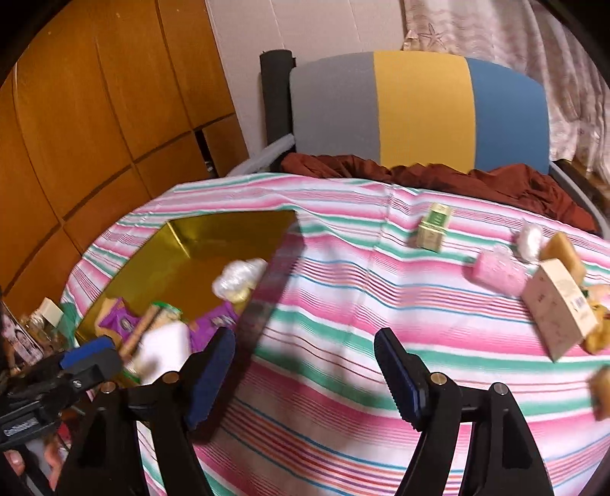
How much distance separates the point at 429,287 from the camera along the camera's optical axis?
0.222 m

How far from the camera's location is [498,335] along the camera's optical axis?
0.527ft

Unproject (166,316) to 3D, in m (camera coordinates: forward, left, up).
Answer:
(0.235, 0.160, -0.057)

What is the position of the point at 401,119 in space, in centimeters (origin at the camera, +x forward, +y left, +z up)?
(68.2, -35.9, 54.0)

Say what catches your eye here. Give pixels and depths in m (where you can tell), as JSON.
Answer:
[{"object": "yellow sponge", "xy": [564, 248]}, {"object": "wrapped ball", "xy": [238, 281], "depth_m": 0.235}, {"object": "beige carton", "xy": [557, 309]}, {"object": "tin", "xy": [214, 237], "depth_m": 0.367}, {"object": "green box", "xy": [435, 227], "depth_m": 0.241}]

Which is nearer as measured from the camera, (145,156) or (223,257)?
(223,257)

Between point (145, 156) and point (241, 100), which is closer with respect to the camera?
point (145, 156)

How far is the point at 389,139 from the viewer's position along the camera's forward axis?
0.751 m

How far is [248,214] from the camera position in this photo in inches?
12.24

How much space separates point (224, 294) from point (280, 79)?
1.093 meters

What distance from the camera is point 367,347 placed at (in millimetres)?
192

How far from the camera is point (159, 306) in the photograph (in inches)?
9.59

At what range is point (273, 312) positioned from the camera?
238 millimetres

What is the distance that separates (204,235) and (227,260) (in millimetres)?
85

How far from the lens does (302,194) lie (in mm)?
412

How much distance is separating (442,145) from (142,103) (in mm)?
1216

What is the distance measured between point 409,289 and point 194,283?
281 millimetres

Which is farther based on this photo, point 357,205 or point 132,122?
point 132,122
